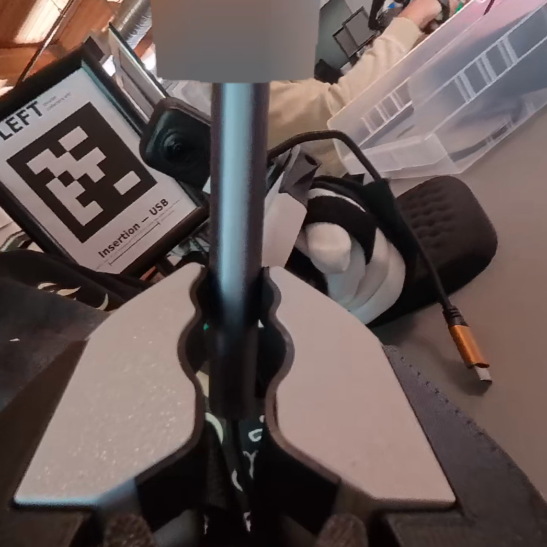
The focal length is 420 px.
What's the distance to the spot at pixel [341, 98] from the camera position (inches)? Maybe 34.2 inches.
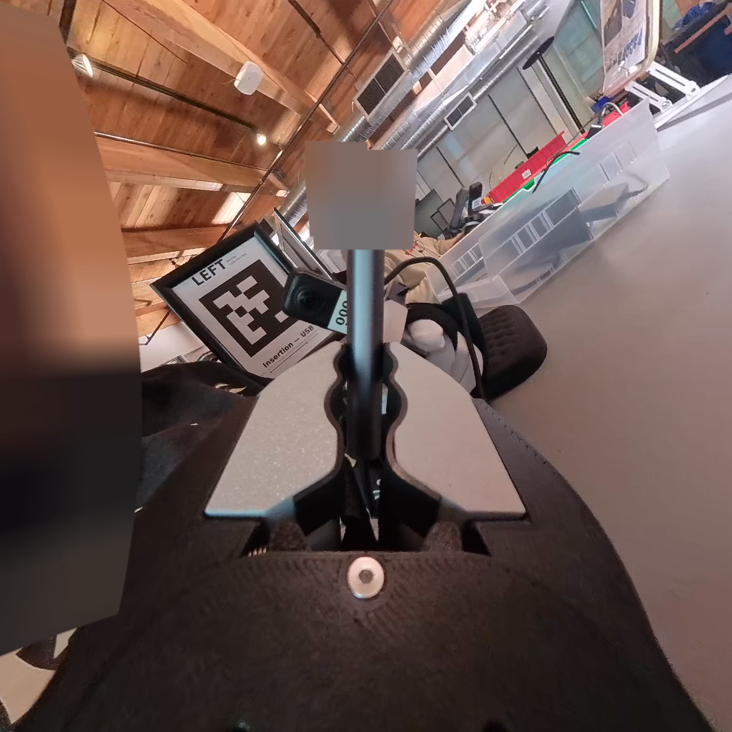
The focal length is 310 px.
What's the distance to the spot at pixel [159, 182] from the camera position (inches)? Maybe 122.3 inches.
